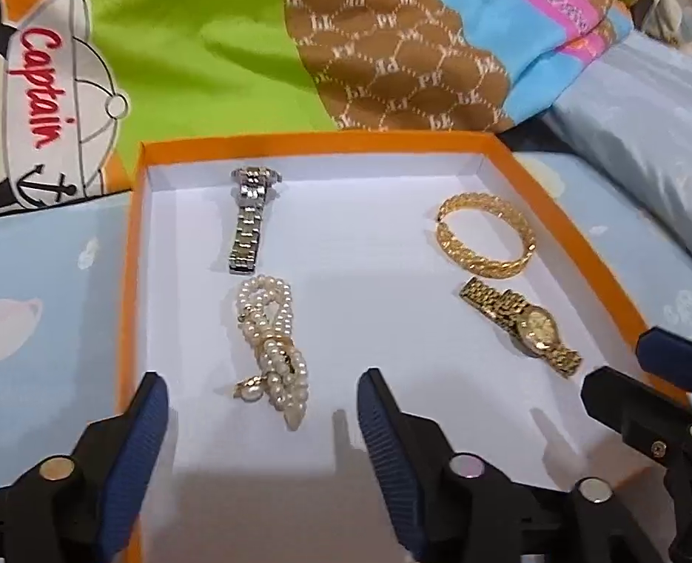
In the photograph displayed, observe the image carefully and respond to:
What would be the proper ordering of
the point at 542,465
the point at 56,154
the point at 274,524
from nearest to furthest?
the point at 274,524 → the point at 542,465 → the point at 56,154

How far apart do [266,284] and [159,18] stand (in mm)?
196

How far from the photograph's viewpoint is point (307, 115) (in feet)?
0.996

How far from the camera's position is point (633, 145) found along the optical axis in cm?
29.3

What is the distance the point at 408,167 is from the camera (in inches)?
10.12

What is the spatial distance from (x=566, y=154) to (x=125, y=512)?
1.256 feet

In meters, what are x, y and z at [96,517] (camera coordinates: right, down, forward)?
(-0.041, 0.042, 0.063)

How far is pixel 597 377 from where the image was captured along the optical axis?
13.4cm

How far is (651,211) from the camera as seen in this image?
29.4 centimetres

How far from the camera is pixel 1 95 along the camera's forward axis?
19.7 centimetres

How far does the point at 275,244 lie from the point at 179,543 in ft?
0.444

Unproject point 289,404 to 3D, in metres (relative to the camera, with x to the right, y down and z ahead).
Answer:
(-0.019, 0.043, 0.156)

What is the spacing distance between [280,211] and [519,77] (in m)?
0.236

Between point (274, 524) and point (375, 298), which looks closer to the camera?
point (274, 524)

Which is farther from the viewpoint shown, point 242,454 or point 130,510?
point 242,454

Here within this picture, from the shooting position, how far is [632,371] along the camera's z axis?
177mm

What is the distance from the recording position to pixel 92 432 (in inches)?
3.21

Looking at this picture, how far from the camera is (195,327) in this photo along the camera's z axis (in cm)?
17.0

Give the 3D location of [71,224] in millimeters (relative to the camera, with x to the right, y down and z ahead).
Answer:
(-133, -27, 194)

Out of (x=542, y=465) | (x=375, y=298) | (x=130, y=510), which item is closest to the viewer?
(x=130, y=510)

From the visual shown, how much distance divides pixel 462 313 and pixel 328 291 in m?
0.061

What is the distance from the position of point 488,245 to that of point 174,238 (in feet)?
0.515

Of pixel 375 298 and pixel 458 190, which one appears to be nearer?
pixel 375 298
